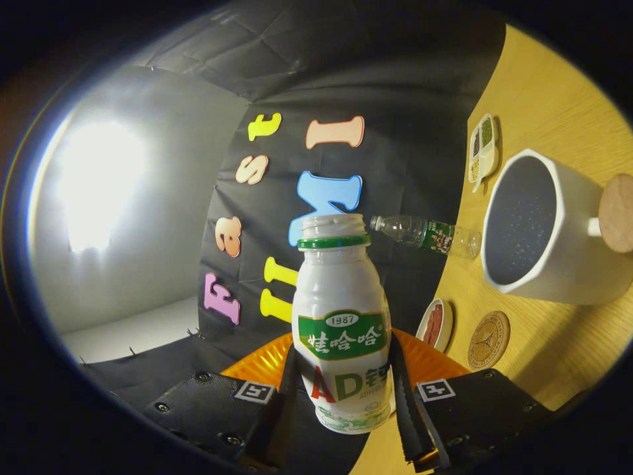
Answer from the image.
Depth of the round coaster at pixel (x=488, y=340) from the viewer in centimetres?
15.8cm
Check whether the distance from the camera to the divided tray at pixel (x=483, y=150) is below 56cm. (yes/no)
yes
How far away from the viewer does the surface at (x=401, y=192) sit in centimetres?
71.6cm
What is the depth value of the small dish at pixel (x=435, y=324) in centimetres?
34.2cm
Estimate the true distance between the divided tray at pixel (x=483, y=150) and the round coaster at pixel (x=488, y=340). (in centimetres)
40.2cm
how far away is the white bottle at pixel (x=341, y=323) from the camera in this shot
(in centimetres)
9.3cm
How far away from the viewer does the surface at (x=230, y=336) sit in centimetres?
106.9cm
